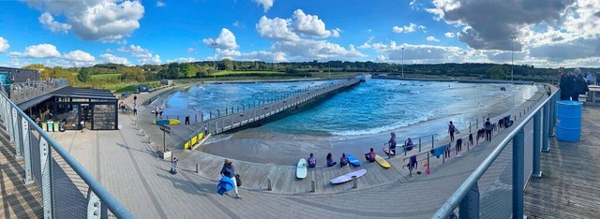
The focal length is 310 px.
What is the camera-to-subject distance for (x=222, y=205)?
36.3 ft

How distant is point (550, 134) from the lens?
807 cm

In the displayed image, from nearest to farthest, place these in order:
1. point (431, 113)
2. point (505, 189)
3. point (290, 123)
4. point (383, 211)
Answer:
point (505, 189)
point (383, 211)
point (290, 123)
point (431, 113)

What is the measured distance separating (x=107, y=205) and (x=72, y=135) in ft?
77.6

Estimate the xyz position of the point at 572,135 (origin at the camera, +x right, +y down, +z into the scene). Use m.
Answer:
(6.44, 0.61, 7.43)

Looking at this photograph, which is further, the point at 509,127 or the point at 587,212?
the point at 509,127

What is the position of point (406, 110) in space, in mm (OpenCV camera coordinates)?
(15330, 203, 45281)

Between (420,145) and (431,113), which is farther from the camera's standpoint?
(431,113)

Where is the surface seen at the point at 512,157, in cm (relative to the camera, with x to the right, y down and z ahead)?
(238, 54, 352)

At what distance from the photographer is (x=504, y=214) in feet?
10.5

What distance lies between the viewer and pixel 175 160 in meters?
15.5

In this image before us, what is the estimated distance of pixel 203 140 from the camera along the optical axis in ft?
78.2

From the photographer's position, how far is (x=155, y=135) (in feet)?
77.4

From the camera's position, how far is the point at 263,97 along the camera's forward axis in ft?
214

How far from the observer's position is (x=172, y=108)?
155 ft

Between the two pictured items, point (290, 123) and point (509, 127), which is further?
point (290, 123)

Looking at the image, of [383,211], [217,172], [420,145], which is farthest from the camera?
[420,145]

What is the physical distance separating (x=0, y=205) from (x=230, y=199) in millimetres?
7794

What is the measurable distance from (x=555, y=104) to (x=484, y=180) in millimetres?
9389

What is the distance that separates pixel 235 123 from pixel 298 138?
675 cm

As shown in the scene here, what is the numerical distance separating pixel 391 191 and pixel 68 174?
11454 millimetres

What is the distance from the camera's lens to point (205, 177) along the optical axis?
47.9ft

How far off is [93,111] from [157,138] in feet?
17.0
